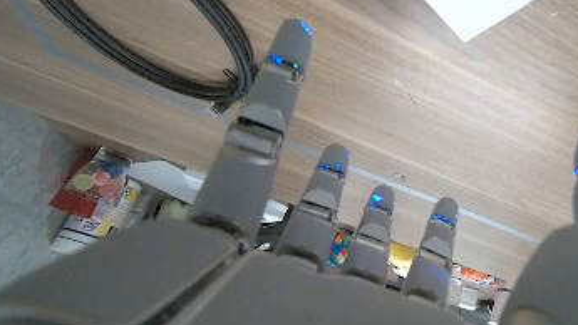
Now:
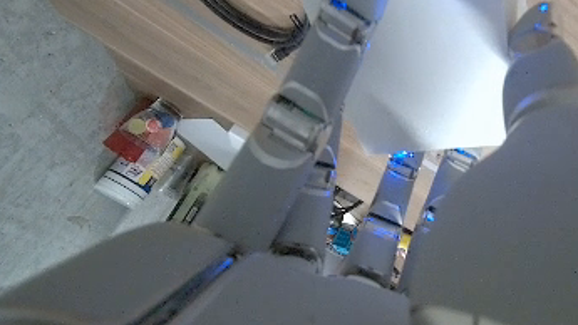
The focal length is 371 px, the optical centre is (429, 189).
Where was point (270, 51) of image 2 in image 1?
[209, 104]
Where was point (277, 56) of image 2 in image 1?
[217, 109]
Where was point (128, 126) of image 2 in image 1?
[73, 183]
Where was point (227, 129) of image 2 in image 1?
[182, 170]
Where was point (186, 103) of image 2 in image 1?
[133, 150]
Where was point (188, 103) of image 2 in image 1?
[134, 151]
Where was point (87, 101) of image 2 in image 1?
[22, 165]
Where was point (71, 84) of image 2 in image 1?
out of view
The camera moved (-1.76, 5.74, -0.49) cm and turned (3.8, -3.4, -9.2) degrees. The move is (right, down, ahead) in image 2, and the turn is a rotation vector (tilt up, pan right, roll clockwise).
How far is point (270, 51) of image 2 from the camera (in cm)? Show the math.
Match in image 1: (209, 104)
Lens distortion: small, but non-square pixels can throw off triangulation
Depth ≈ 45.5 cm
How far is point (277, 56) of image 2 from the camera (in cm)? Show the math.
Match in image 1: (217, 109)
Lens distortion: small, but non-square pixels can throw off triangulation
Depth ≈ 44.5 cm
